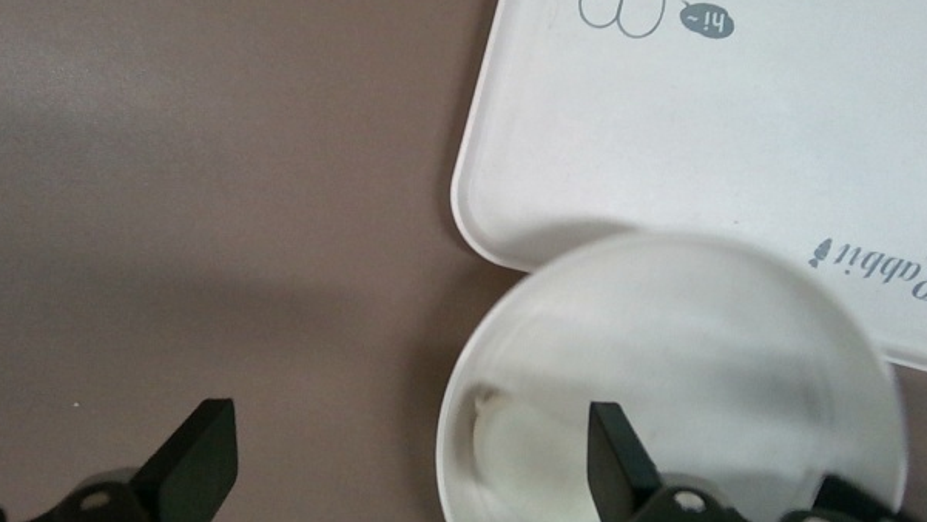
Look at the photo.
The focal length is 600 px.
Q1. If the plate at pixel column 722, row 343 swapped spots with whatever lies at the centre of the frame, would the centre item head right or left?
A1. right

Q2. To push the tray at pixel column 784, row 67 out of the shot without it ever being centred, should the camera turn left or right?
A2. left

